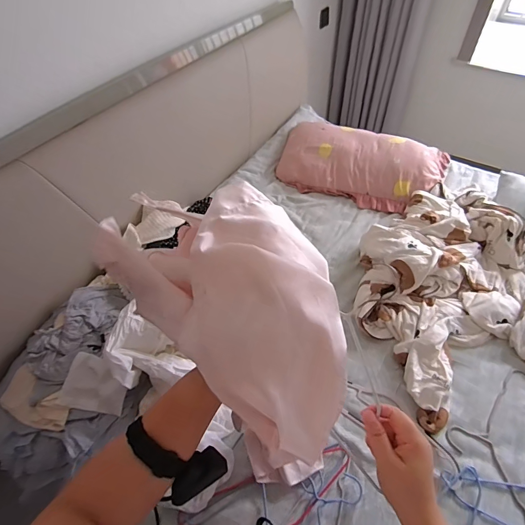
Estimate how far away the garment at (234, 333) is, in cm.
39.3
